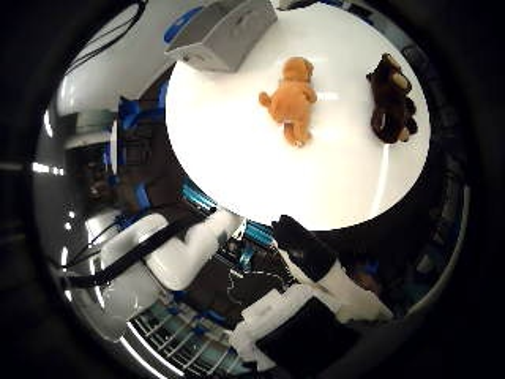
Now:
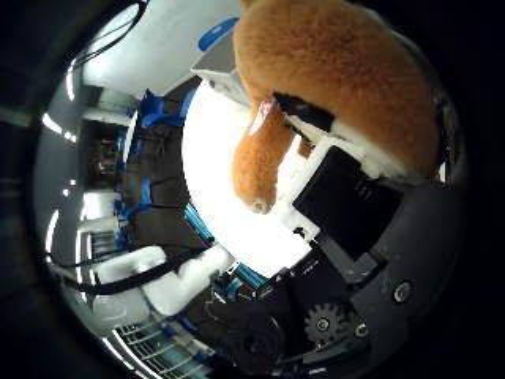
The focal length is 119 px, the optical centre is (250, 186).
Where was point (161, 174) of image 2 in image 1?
[153, 175]
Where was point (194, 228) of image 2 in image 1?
[195, 205]
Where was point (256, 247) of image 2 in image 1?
[257, 196]
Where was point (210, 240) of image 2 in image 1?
[213, 210]
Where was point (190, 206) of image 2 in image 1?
[187, 182]
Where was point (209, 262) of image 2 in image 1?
[215, 224]
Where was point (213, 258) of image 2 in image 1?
[219, 220]
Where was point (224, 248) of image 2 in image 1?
[228, 210]
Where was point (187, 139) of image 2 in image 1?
[170, 119]
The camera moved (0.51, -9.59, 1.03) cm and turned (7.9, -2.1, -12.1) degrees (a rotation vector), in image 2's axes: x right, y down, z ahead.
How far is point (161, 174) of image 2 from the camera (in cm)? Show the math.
In image 1: (153, 175)
Lens distortion: too large to triangulate
Depth by eye ≈ 209.0 cm
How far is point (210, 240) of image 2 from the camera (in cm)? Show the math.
In image 1: (213, 210)
Lens distortion: too large to triangulate
Depth by eye ≈ 47.6 cm
